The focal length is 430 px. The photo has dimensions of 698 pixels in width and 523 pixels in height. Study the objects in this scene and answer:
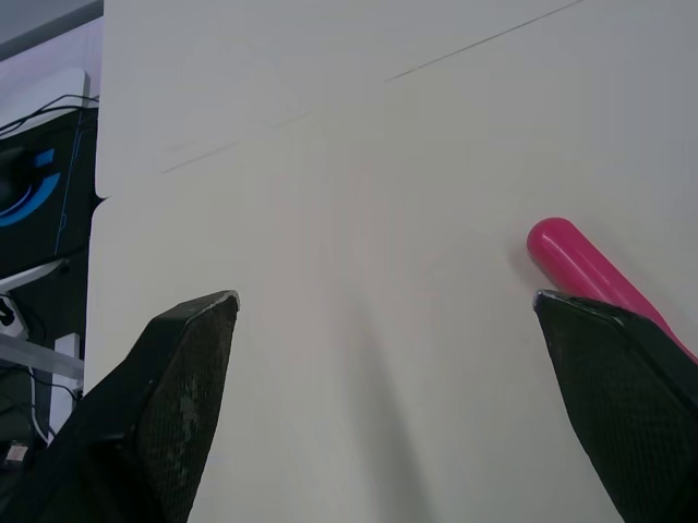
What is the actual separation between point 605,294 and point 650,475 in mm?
122

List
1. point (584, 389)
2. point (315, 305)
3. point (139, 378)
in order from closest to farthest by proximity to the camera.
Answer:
point (139, 378)
point (584, 389)
point (315, 305)

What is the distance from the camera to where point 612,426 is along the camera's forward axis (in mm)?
72

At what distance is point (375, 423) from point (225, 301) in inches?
4.72

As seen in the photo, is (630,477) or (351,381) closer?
(630,477)

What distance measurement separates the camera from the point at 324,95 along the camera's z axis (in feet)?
1.025

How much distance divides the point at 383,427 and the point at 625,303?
111 mm

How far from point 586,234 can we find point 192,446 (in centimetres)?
20.0

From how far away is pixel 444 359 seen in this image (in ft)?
0.633

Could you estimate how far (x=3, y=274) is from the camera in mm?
475

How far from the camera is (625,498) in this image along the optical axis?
69 mm

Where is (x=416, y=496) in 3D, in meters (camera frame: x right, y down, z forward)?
(0.026, 0.092, 0.170)

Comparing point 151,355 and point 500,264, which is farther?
point 500,264

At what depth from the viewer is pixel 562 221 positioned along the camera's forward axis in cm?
19.3

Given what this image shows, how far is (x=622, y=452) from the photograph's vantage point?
0.070 meters

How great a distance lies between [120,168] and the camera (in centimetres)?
34.2

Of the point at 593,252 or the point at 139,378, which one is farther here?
the point at 593,252

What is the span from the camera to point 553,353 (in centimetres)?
9.4

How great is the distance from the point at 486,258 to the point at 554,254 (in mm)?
34

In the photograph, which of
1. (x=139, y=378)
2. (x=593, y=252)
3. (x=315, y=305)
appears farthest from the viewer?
(x=315, y=305)

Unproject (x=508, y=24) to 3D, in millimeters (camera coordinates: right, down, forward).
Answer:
(111, -170, 298)

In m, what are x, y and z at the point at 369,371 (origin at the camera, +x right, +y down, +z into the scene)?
(0.008, 0.050, 0.200)

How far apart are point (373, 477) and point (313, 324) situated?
0.252 feet
